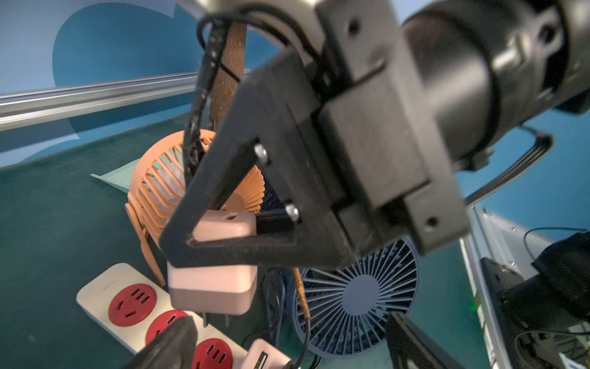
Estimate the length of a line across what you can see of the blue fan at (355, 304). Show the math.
True size: about 10.3 cm
Opposite edges: (310, 318), (417, 285)
Size in the image = sqrt((417 - 310)^2 + (318 - 285)^2) = 112 px
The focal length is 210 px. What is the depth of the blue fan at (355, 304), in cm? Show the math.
Distance from the camera = focal length * true size / size in the image = 210 * 10.3 / 112 = 19.3 cm
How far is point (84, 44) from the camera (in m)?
0.311
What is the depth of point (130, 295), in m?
0.190
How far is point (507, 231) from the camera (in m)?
0.468
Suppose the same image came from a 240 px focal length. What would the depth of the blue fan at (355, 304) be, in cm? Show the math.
Distance from the camera = focal length * true size / size in the image = 240 * 10.3 / 112 = 22.1 cm
